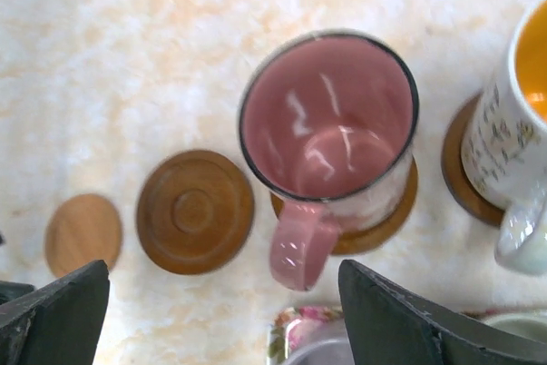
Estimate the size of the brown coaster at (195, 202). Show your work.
Physical size: about 10.7 cm
Edge pixels: (195, 151), (195, 273)
Size in pixels = 273 - 151 = 122 px
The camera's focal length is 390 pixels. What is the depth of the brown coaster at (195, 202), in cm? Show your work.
Distance from the camera = focal length * physical size / size in pixels = 390 * 10.7 / 122 = 34.2 cm
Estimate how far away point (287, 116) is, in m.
0.248
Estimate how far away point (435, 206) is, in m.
0.280
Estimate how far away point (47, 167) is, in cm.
41.9
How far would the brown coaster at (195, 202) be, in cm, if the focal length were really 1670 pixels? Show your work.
Distance from the camera = focal length * physical size / size in pixels = 1670 * 10.7 / 122 = 146.5 cm
